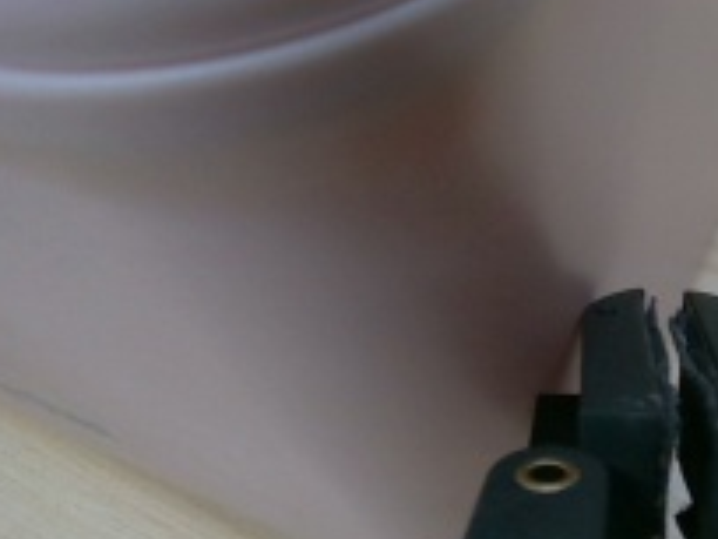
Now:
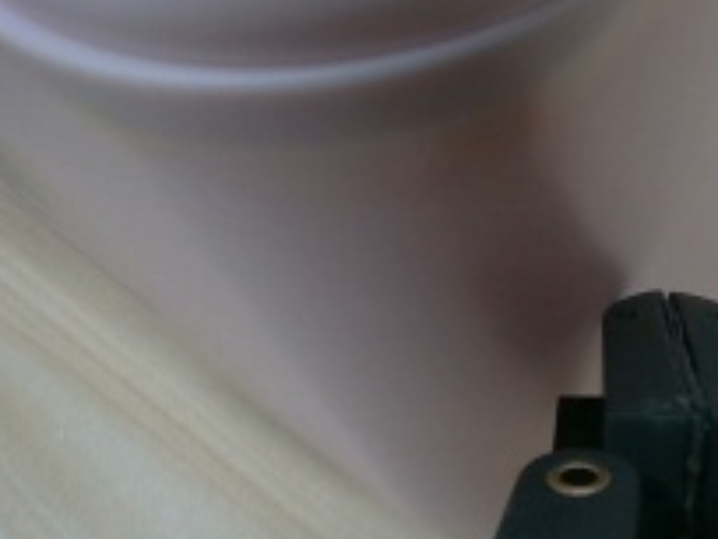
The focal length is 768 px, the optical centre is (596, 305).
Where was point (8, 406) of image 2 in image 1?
out of view
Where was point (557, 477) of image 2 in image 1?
on the gripper
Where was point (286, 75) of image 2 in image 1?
moved
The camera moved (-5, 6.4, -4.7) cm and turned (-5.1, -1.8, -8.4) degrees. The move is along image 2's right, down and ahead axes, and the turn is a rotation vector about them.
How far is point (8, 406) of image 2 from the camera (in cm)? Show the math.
Match in image 1: out of view, so can't triangulate
Depth ~ 16.6 cm
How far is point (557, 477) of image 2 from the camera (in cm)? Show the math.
Match in image 1: it moves with the camera, so can't triangulate
Depth ~ 7.2 cm
